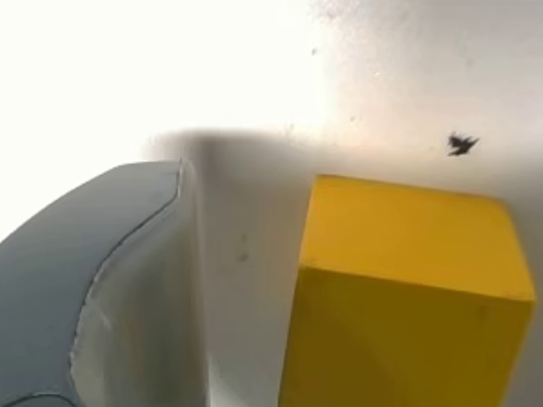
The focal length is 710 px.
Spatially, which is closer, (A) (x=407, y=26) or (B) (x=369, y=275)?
(B) (x=369, y=275)

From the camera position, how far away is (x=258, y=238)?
169 millimetres

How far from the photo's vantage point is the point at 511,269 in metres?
0.132

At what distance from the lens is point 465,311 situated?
0.408ft

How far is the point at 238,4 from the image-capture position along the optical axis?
0.146 m

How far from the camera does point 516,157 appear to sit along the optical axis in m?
0.153

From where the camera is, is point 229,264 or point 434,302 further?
point 229,264

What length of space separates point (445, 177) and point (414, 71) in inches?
0.95

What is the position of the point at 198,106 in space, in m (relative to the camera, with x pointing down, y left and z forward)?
(-0.021, 0.016, 0.156)

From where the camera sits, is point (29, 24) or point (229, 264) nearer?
point (29, 24)

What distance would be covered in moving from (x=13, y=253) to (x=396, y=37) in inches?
3.48

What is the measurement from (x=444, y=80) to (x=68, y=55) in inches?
3.14

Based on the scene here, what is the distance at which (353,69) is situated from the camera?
0.149 m

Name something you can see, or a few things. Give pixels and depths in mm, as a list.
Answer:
- yellow cube (404, 324): 126 mm

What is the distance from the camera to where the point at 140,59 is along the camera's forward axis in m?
0.153

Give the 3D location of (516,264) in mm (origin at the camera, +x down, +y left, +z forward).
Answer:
(11, -44, 134)

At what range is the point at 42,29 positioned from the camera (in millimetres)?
152

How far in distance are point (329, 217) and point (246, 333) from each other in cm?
5.3
